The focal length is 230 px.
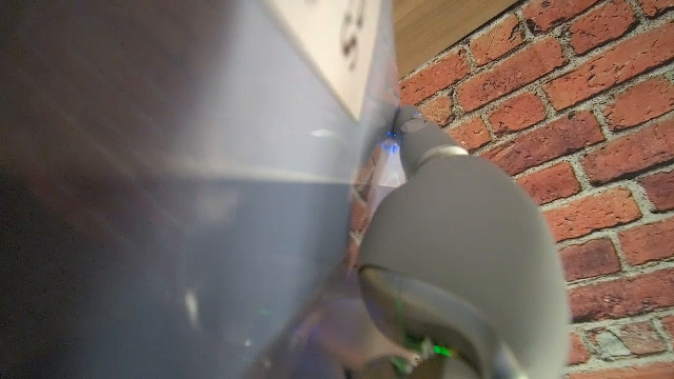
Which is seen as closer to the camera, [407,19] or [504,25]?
[407,19]

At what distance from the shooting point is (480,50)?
47.2 centimetres

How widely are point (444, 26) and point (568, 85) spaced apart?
0.787 feet

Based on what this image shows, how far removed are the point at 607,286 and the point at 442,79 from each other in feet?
1.502

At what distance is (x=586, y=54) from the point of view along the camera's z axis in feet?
1.344

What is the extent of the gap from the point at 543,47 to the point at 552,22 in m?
0.042

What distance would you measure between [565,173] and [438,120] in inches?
9.40

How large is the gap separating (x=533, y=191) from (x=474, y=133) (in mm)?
147

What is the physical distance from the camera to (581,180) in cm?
41.4

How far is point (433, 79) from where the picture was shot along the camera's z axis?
1.663 feet

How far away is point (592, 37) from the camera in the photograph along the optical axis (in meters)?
0.405

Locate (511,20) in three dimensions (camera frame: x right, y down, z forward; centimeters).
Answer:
(32.8, -31.6, 45.1)

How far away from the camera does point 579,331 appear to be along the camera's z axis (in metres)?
0.422

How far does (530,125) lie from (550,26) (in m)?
0.167

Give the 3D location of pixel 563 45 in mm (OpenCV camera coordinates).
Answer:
(402, -254, 422)

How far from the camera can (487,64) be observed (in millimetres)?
468

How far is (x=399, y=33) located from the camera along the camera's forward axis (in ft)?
1.306

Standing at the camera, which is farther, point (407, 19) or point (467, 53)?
point (467, 53)

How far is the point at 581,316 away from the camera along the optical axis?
42.0 cm

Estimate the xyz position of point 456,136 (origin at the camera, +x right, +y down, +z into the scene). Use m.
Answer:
(0.242, -0.119, 0.491)
